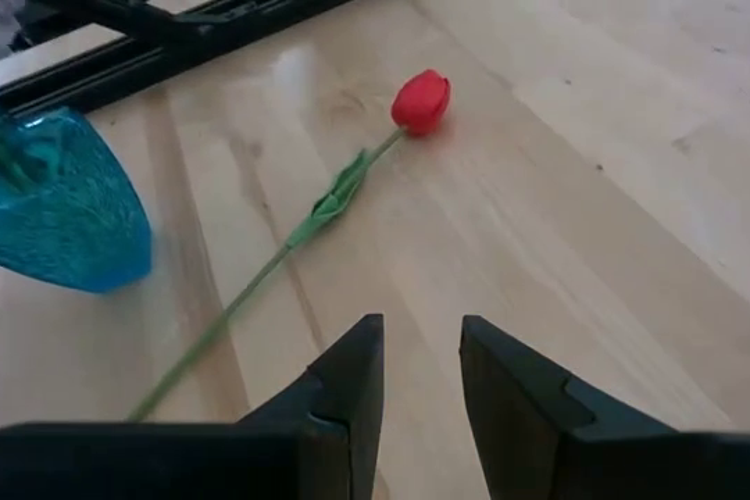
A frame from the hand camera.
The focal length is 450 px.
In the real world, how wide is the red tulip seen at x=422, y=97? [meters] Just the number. 0.033
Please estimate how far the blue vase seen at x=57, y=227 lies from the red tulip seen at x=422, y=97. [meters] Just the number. 0.222
